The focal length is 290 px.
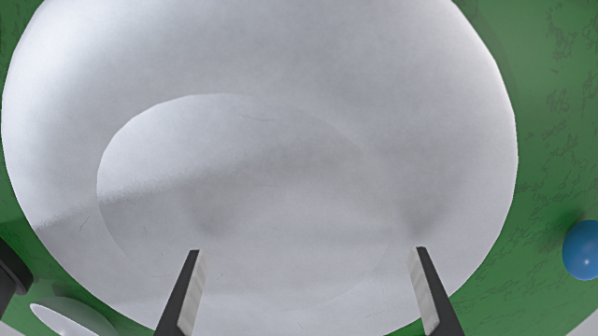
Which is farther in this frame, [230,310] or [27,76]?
[230,310]

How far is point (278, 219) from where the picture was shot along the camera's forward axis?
0.12 metres

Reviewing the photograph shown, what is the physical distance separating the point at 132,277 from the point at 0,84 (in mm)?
131

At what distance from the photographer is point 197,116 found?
9.0 cm

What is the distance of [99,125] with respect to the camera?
0.289 ft

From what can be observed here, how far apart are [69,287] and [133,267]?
0.12 m

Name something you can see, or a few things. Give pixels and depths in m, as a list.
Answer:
- ball (581, 250): 0.114 m
- plate (260, 155): 0.099 m
- bowl (74, 314): 0.163 m

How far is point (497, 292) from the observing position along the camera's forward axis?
17.6cm

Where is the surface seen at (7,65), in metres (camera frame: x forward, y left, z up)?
(0.075, 0.130, 0.046)

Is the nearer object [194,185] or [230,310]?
[194,185]

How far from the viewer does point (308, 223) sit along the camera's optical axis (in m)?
0.12

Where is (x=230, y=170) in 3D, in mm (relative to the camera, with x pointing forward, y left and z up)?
(102, 25, -1)

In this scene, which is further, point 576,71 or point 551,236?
point 551,236

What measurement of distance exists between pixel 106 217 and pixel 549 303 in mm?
425

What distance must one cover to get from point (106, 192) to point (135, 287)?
0.245 feet

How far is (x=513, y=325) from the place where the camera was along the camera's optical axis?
0.24m

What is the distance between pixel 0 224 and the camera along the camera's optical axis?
0.14 meters

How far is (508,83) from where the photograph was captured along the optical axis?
0.279 feet
